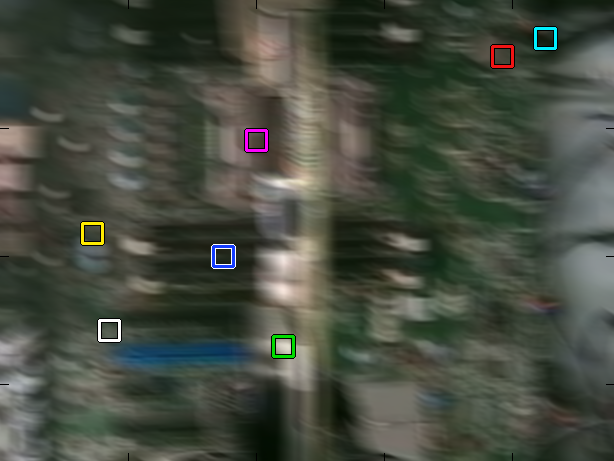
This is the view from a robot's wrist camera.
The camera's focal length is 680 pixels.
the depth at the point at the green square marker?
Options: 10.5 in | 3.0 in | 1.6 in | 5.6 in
5.6 in
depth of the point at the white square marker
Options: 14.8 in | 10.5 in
14.8 in
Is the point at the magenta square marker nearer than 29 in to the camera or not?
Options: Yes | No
Yes
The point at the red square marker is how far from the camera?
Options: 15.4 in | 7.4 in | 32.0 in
15.4 in
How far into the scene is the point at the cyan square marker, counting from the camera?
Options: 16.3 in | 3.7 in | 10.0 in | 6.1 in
16.3 in
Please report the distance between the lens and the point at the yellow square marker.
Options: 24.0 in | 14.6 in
14.6 in
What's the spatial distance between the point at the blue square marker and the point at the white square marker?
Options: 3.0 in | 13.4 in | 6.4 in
3.0 in
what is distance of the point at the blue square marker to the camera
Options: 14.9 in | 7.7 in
14.9 in
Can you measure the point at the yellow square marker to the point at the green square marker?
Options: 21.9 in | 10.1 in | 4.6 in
10.1 in
